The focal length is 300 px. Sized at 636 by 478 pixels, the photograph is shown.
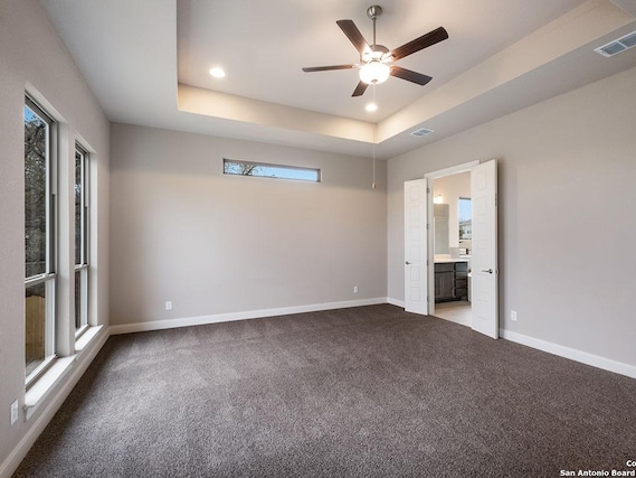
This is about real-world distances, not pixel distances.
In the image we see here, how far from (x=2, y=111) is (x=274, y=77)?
269 centimetres

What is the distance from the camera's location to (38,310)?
8.53ft

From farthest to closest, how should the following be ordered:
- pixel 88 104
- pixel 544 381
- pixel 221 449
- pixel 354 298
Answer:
pixel 354 298 → pixel 88 104 → pixel 544 381 → pixel 221 449

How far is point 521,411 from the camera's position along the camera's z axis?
7.54 feet

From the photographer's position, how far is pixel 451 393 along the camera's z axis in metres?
2.60

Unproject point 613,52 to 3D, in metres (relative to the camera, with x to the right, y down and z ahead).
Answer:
(2.61, -1.65, 2.55)

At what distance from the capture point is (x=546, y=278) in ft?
11.6

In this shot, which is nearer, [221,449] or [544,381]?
[221,449]

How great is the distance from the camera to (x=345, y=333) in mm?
4341

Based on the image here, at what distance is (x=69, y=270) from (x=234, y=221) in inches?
96.3

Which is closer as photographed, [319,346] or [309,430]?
[309,430]

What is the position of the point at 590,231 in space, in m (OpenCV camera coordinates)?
(2.95, -0.09, 3.13)

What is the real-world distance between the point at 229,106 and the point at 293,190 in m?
1.72

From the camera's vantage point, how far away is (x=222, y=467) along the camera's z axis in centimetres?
183

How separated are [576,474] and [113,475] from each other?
2.67 metres

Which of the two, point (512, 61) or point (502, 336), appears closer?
point (512, 61)

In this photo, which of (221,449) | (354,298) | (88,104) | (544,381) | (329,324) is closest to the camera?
(221,449)

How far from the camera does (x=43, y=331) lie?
269 centimetres

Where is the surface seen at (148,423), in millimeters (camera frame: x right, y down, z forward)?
(-1243, 1356, 2294)

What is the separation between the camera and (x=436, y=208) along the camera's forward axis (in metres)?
7.23

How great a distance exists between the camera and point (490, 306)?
4.08 metres

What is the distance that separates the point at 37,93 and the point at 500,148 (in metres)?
4.84

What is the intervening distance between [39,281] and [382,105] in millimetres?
4441
